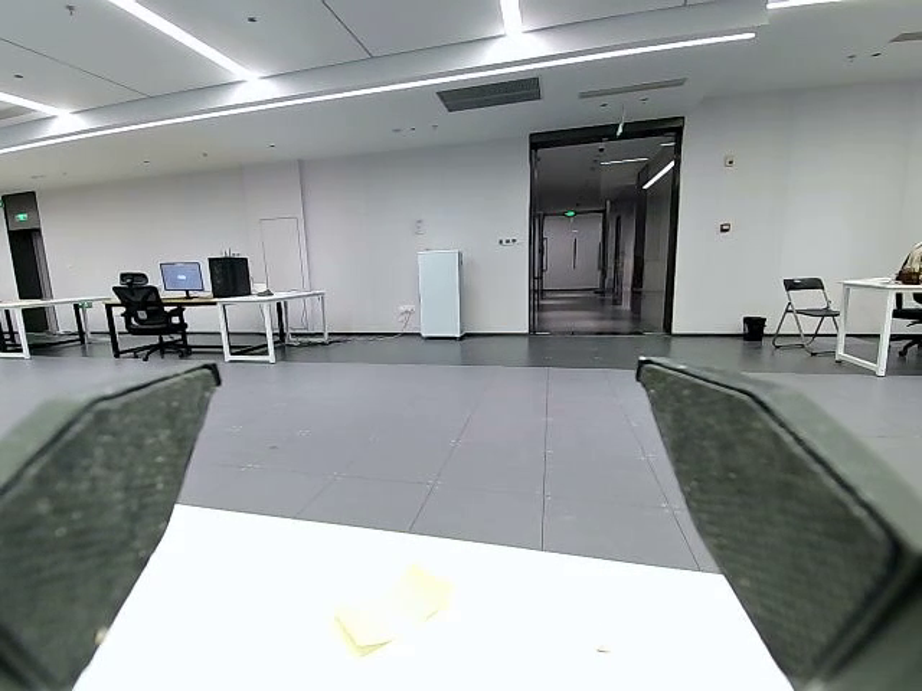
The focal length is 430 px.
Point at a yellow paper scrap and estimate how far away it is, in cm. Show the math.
Position in the image: (376, 622)
Edges: (348, 634), (443, 580)
Size in the image = sqrt((443 - 348)^2 + (634 - 580)^2) = 109 px
Actual size: about 8.6 cm
Depth = focal length * actual size / size in the image = 430 * 8.6 / 109 = 33.9 cm
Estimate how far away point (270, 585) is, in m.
0.394
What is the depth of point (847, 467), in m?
0.061
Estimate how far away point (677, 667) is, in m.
0.300
